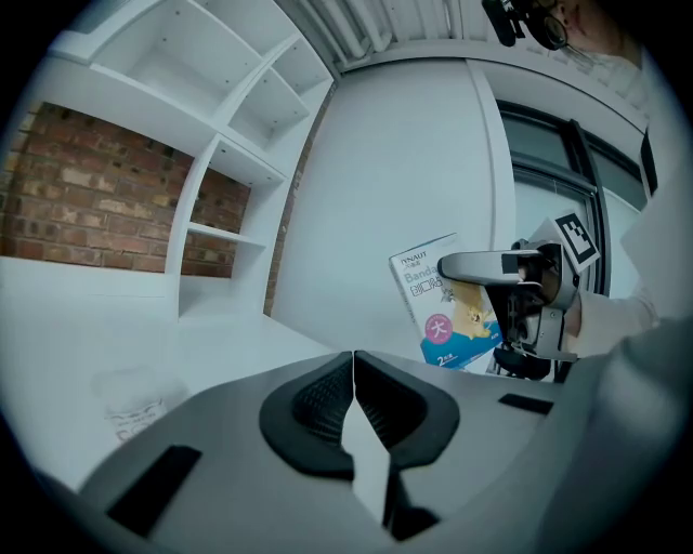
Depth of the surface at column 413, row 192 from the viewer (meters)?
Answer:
Approximately 0.66 meters.
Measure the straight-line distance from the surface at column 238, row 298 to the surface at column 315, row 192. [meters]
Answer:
It's about 0.70 meters.
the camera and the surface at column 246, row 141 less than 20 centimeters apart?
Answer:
no
